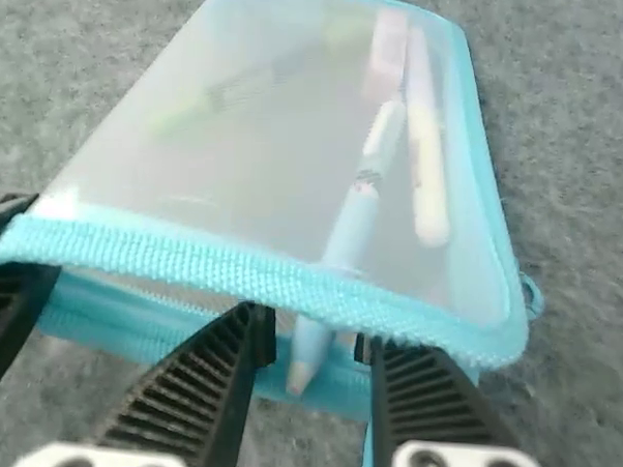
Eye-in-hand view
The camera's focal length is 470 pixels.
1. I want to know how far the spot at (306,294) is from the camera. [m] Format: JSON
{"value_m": 0.100}
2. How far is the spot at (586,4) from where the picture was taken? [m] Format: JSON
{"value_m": 0.246}
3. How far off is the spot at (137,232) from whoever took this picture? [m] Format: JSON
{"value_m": 0.101}
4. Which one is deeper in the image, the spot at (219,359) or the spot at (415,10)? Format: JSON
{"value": "spot at (415,10)"}
